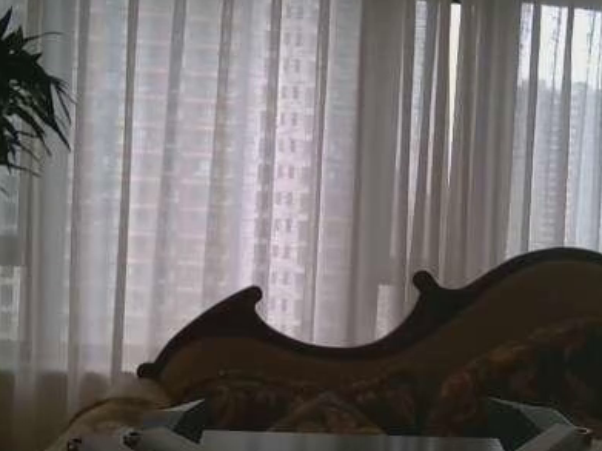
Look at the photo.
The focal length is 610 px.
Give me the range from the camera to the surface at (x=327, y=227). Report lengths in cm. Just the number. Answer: 251.0
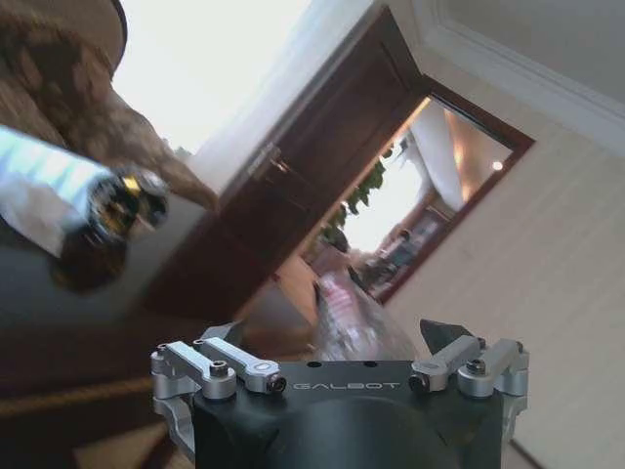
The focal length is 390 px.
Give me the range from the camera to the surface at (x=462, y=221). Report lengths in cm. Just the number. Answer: 239.3
